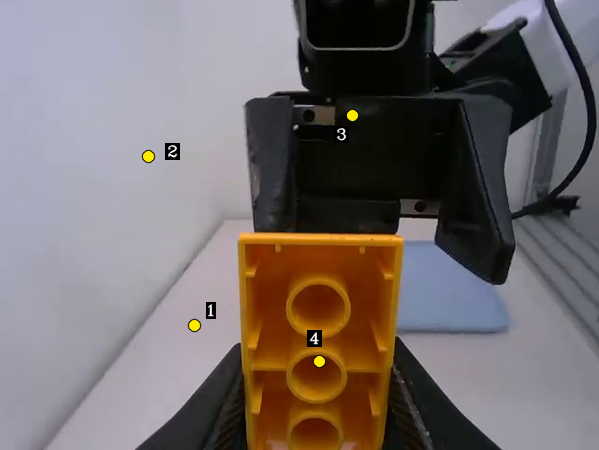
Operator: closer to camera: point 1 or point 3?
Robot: point 3
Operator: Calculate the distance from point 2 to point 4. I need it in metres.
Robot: approximately 0.691 m
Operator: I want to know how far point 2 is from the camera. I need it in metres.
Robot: approximately 0.680 m
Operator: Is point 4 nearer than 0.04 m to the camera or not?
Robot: nope
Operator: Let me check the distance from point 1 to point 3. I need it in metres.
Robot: approximately 0.541 m
